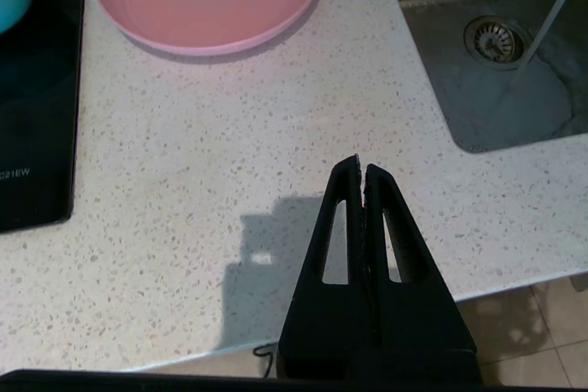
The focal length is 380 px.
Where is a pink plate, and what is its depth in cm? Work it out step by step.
Pixel: (197, 14)
Edges: (107, 13), (301, 13)
Size in pixels = 301 - 107 = 194 px
True size ≈ 15.8 cm
Depth = focal length × true size / size in pixels = 380 × 15.8 / 194 = 30.9 cm
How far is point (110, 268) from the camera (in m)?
0.253
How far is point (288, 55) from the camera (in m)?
0.326
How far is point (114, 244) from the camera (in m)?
0.259
